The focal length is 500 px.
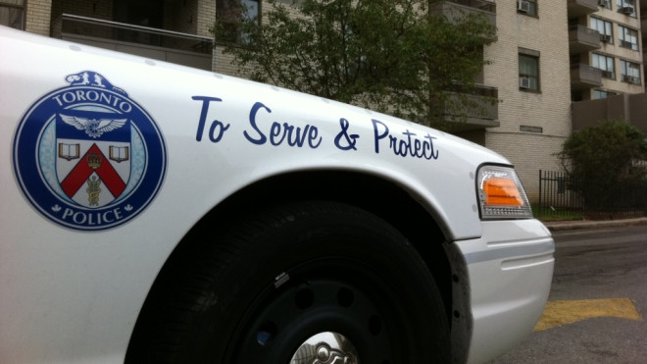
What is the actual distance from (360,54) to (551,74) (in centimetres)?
1805

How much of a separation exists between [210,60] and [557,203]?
55.5 feet

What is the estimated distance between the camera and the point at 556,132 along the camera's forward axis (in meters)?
24.8

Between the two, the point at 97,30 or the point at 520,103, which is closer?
the point at 97,30

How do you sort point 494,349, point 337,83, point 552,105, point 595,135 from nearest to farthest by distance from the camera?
point 494,349
point 337,83
point 595,135
point 552,105

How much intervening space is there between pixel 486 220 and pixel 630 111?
98.5ft

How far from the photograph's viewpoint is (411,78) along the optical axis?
10.7m

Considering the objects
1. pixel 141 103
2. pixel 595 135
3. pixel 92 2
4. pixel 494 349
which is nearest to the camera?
pixel 141 103

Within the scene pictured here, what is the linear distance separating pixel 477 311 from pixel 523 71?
24362mm

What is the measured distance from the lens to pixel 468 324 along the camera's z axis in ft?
6.89

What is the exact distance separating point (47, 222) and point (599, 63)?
128ft

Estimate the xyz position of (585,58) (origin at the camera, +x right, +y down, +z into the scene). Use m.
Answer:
(17.35, -8.17, 32.91)

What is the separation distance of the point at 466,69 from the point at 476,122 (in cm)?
1001

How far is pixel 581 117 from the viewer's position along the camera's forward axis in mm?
25688

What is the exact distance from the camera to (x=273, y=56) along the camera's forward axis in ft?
37.7

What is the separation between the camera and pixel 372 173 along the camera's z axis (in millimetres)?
1874

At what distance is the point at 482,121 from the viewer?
21.1 m

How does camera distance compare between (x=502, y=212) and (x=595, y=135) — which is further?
(x=595, y=135)

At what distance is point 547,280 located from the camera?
243 cm

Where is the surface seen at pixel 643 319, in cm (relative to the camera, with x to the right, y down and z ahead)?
(293, 125, 455)

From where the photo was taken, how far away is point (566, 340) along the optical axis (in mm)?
3896

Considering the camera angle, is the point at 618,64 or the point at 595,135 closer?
the point at 595,135

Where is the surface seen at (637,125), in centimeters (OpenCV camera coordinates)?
(1705, -308, 2698)
